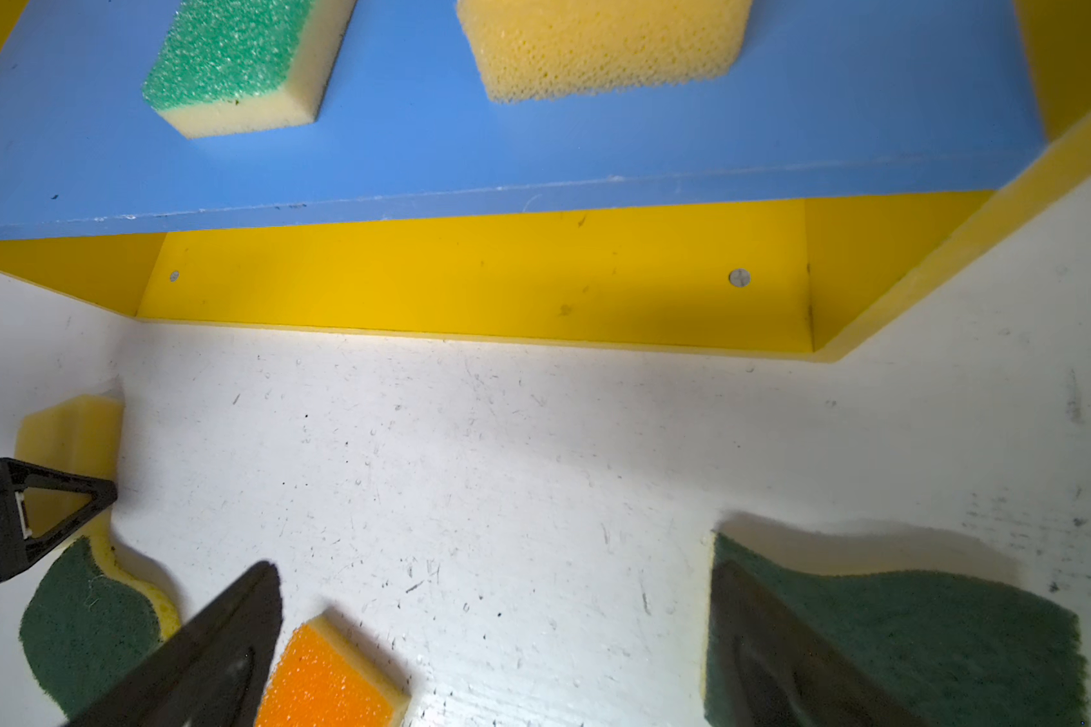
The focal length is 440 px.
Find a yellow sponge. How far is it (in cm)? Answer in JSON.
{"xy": [573, 22], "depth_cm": 10.6}
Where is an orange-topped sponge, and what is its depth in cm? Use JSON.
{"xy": [328, 688], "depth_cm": 21.7}
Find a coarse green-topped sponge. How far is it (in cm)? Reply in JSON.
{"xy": [251, 46], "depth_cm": 15.0}
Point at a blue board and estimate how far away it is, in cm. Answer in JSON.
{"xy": [874, 94], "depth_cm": 9.7}
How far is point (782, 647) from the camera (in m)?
0.07
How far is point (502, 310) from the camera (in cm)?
26.0
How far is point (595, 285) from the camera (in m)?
0.24
